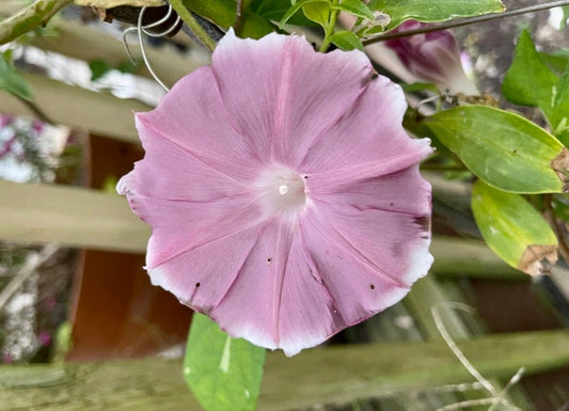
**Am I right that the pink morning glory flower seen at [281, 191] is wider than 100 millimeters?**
no

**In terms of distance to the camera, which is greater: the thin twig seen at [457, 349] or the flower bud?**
thin twig

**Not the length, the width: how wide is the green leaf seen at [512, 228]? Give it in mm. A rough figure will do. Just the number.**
17

